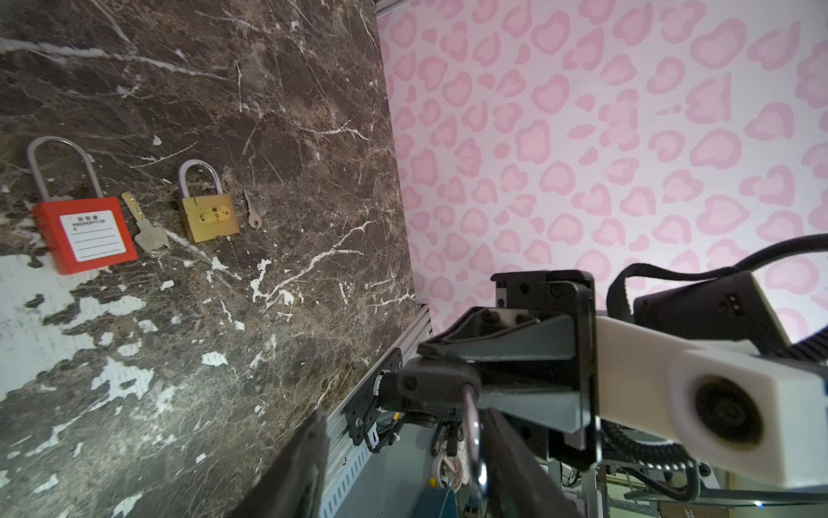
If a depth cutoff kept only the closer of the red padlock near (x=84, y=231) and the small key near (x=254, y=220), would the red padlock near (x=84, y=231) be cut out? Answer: No.
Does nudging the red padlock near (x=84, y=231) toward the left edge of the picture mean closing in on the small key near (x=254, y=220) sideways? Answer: No.
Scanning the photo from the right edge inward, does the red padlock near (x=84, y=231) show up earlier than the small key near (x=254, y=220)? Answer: No.
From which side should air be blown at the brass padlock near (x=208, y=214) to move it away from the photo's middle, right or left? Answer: Right.
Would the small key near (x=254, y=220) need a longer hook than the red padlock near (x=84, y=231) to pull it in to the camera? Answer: Yes.
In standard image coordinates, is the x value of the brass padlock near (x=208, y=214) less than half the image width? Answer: Yes.
